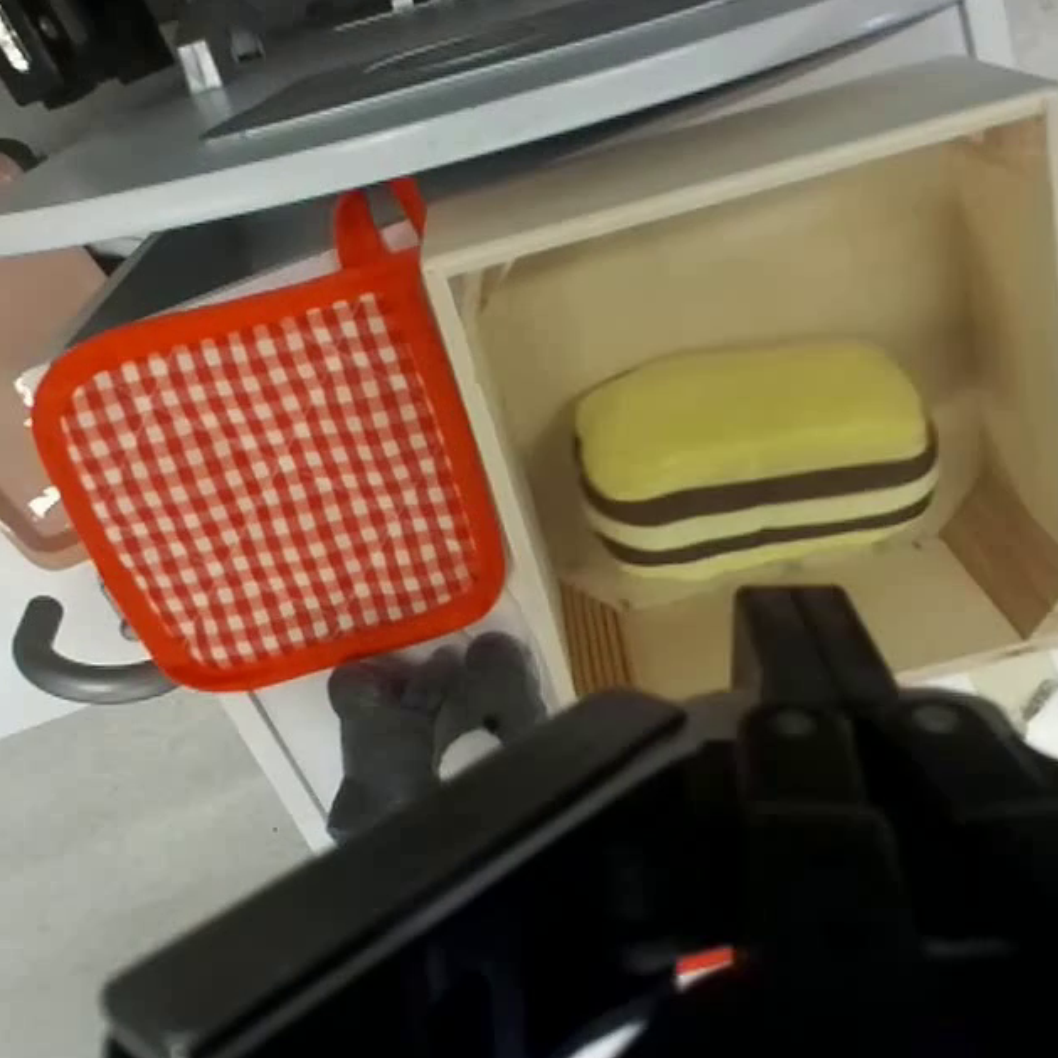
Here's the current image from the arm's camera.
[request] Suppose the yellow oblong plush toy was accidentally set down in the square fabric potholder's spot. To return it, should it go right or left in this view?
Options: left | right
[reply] right
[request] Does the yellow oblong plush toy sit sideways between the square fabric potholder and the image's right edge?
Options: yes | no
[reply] yes
